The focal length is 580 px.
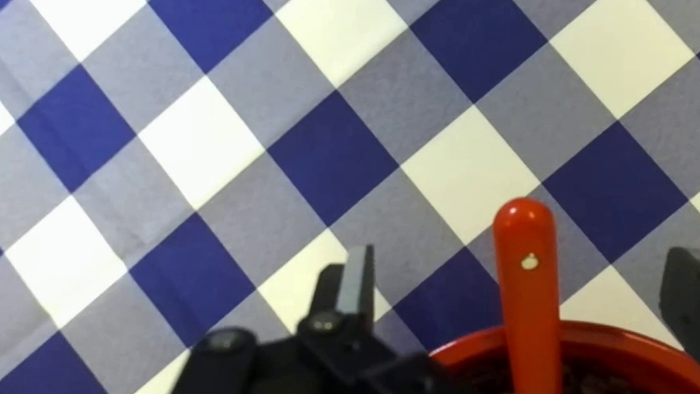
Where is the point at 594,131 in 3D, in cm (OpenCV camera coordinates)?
(10.3, -2.8, 23.6)

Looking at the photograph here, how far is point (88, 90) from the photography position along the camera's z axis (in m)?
0.277

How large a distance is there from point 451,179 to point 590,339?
0.090m

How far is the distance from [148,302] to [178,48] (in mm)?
114

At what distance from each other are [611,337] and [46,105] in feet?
0.848

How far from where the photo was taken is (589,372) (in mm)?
210

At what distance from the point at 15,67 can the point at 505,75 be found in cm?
22.2

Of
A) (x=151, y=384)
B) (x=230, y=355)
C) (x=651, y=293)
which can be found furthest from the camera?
(x=151, y=384)

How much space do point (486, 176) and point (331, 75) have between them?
0.080 m

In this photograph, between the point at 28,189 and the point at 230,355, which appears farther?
the point at 28,189

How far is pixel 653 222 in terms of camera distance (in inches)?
9.06

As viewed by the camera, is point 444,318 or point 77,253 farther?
point 77,253

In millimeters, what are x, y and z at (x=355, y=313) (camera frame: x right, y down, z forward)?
(1, 25, 124)

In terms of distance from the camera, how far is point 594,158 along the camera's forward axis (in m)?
0.236

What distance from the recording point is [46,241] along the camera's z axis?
27.8cm

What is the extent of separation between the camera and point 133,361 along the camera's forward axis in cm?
26.8

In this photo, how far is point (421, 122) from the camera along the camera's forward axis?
24.9 cm

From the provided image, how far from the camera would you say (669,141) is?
230mm

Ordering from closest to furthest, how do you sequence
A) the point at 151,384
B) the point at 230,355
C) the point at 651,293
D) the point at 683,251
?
the point at 230,355 → the point at 683,251 → the point at 651,293 → the point at 151,384

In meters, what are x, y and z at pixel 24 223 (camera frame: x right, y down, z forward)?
(-0.147, 0.012, 0.280)

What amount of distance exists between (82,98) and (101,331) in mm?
105

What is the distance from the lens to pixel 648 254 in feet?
0.754

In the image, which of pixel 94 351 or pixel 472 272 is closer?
pixel 472 272
